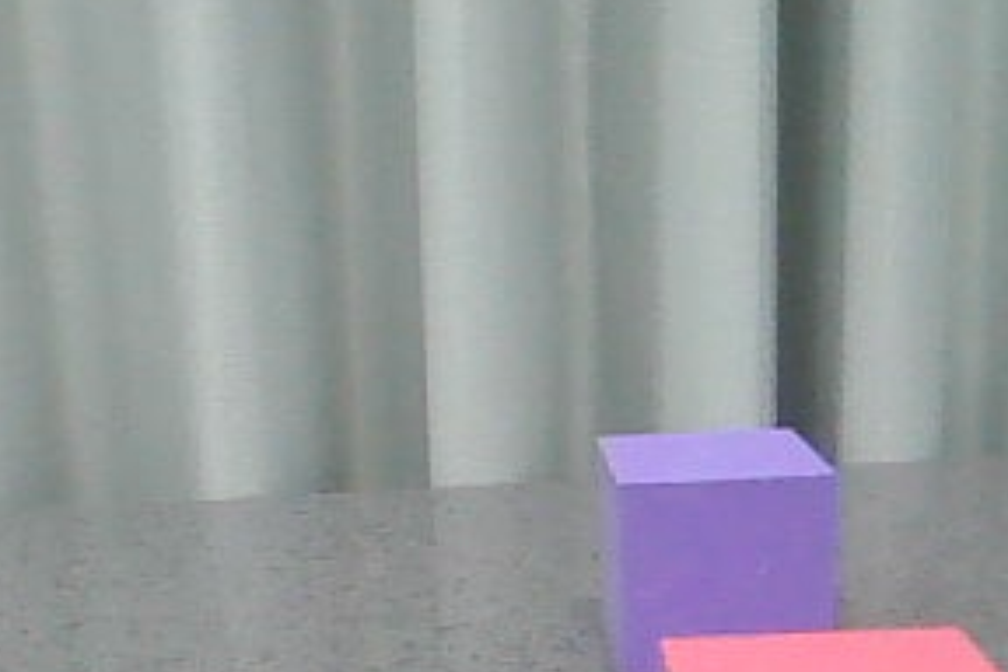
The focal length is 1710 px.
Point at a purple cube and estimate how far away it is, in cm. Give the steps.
Position in the image: (722, 523)
Endpoints: (606, 561), (836, 548)
Span in pixels = sqrt((836 - 606)^2 + (561 - 548)^2) = 230 px
True span: about 6.4 cm
Depth = focal length * true span / span in pixels = 1710 * 6.4 / 230 = 47.6 cm
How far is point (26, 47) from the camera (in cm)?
70.1
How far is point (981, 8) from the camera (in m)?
0.708
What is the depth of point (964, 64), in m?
0.708
